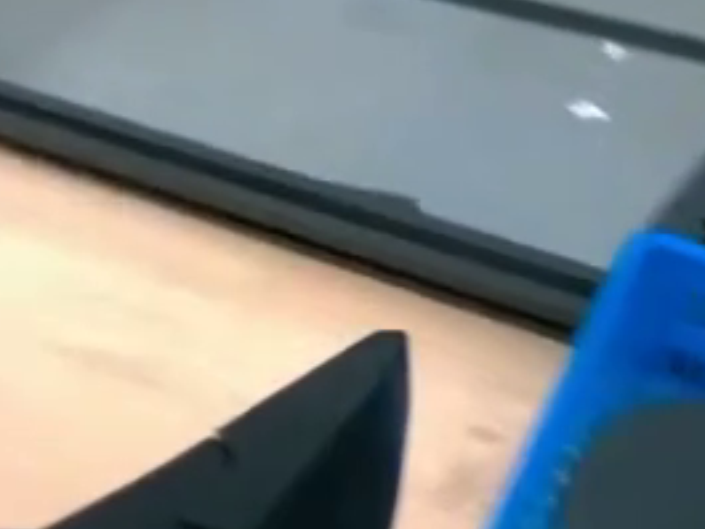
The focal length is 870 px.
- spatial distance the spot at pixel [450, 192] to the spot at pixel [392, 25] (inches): 18.2
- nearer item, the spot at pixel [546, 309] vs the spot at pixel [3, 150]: spot at pixel [546, 309]
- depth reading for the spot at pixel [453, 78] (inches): 63.5
